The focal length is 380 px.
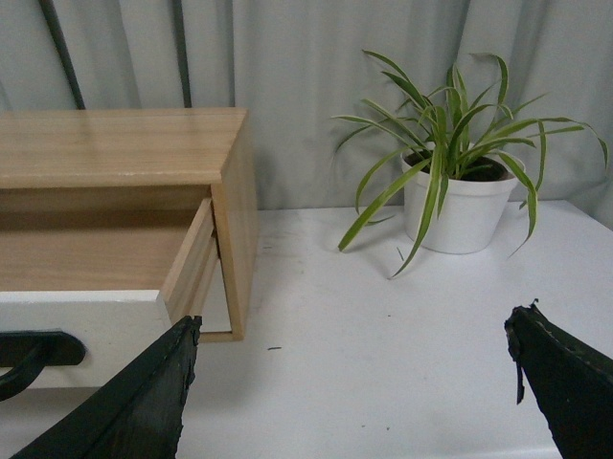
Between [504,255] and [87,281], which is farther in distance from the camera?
[504,255]

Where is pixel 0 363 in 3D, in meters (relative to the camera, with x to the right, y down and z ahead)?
(-0.190, 0.081, 0.234)

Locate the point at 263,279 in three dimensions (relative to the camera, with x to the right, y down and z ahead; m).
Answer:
(-0.061, 0.065, 0.543)

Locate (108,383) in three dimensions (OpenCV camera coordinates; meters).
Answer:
(-0.039, 0.029, 0.074)

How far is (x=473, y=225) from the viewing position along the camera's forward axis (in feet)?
1.814

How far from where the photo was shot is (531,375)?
0.091 m

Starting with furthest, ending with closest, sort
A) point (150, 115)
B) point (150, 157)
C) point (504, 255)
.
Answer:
point (504, 255) > point (150, 115) > point (150, 157)

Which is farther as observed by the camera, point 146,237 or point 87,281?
point 146,237

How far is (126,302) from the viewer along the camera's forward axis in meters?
0.210

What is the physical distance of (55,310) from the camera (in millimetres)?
214

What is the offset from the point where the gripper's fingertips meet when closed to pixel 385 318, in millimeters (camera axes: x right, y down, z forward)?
(90, 83, 372)

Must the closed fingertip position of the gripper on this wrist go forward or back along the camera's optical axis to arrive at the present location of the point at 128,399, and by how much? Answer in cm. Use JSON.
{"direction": "back", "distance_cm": 3.1}

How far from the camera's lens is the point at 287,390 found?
15.16 inches

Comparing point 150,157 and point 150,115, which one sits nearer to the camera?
point 150,157

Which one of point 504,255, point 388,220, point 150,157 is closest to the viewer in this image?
point 150,157

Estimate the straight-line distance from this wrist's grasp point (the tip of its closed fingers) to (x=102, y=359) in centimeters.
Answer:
19.8

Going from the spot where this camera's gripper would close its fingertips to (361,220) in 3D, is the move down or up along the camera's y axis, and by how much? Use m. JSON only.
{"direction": "up", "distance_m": 0.042}

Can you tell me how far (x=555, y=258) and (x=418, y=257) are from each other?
0.684 ft

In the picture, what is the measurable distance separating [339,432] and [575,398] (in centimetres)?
30.7

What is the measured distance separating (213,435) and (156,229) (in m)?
0.210

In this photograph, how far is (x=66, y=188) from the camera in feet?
1.115

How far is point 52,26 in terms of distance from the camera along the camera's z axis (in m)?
0.528

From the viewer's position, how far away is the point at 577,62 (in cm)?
57.2

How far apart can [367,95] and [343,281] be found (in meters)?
0.298

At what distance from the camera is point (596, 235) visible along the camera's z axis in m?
0.631

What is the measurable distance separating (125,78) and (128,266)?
355 millimetres

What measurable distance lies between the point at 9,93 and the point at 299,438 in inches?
24.21
